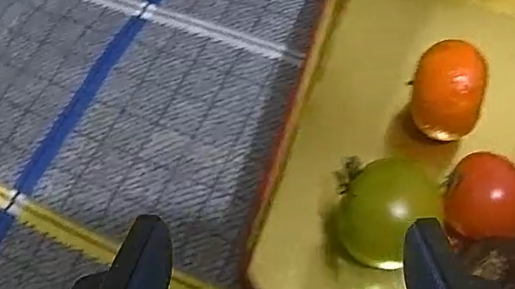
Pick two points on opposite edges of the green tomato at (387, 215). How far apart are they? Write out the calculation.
Physical size ≈ 3.6 cm
Opposite edges: (375, 267), (402, 158)
Size in pixels = √((402 − 375)² + (267 − 158)²) = 112 px
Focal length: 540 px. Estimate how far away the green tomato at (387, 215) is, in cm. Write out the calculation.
Distance = focal length × physical size / size in pixels = 540 × 3.6 / 112 = 17.4 cm
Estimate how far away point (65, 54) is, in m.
0.23
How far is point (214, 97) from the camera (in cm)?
22.0
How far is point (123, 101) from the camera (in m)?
0.21
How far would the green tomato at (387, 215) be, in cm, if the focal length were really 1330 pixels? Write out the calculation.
Distance = focal length × physical size / size in pixels = 1330 × 3.6 / 112 = 42.8 cm
